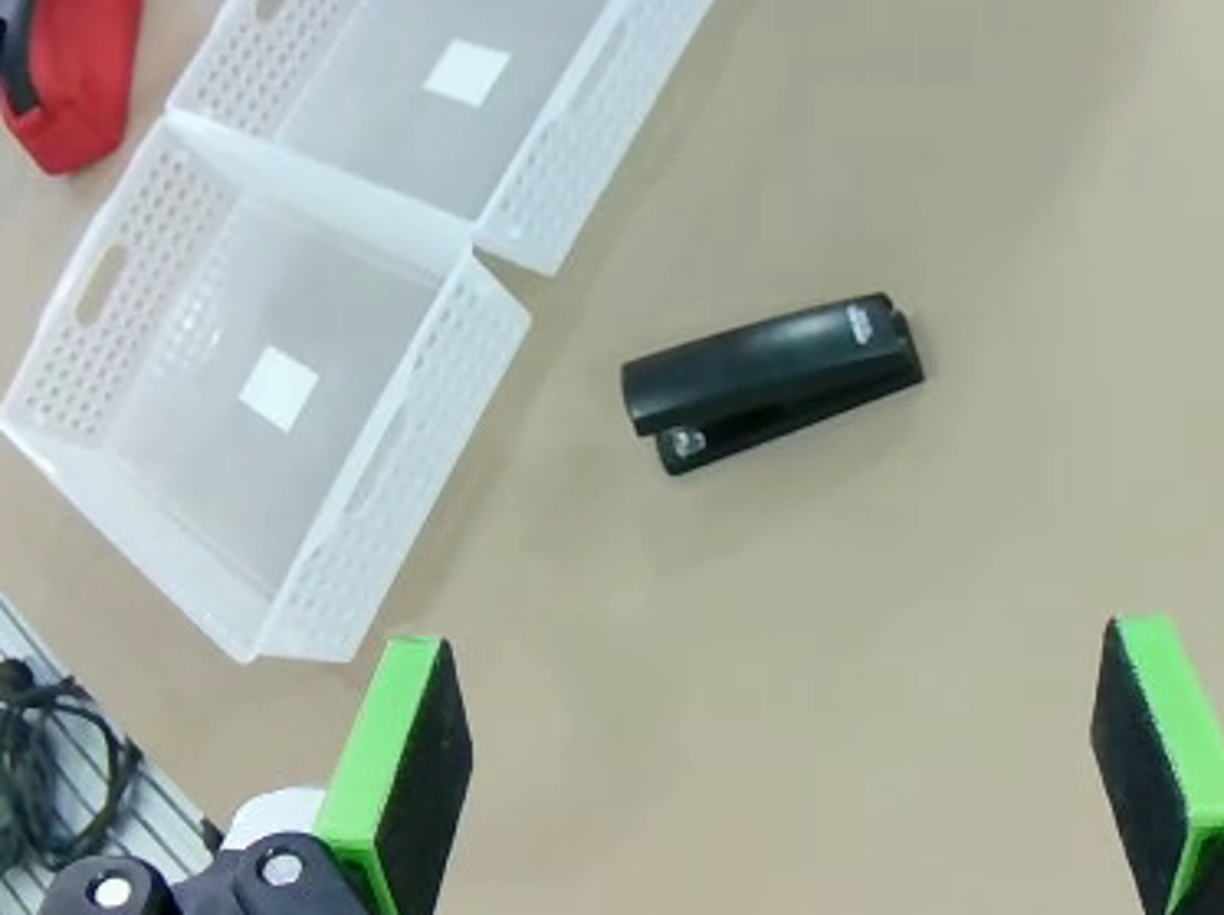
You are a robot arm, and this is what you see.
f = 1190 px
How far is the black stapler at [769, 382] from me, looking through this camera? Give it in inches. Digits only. 18.3
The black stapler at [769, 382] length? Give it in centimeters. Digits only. 11.5
